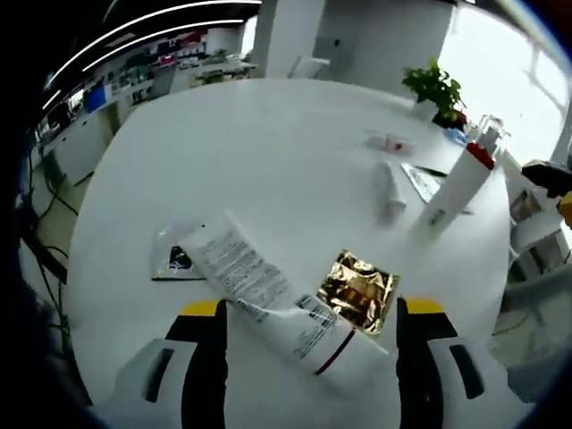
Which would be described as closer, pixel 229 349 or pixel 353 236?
pixel 229 349

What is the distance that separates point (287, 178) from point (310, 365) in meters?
0.201

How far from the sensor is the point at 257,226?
17.8cm

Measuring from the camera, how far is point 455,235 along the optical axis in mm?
217

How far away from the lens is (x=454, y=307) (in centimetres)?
14.4

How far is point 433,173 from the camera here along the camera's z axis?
0.318 m

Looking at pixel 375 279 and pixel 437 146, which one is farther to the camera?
pixel 437 146

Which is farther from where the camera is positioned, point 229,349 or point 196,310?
point 229,349

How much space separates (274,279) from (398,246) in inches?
5.45

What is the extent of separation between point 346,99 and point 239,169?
0.597 meters

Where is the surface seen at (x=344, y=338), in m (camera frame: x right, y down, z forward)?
(0.024, 0.073, 0.099)

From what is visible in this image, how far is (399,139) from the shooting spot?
1.078 ft

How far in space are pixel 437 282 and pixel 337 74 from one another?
3.209 meters

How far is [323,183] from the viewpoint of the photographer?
9.25 inches

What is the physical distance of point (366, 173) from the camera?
268 mm

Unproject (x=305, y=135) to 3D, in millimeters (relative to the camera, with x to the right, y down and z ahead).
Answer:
(1, -153, 319)

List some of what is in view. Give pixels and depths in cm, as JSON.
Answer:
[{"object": "small tube", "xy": [389, 189], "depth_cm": 20.4}, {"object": "dark sachet", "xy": [173, 260], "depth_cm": 13.7}, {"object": "long white tube", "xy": [268, 295], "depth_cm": 11.4}, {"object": "white pump bottle", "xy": [456, 183], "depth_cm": 14.9}, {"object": "potted plant", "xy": [435, 89], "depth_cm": 60.1}, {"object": "white table", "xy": [268, 152], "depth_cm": 26.5}]

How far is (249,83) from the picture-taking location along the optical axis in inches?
24.88
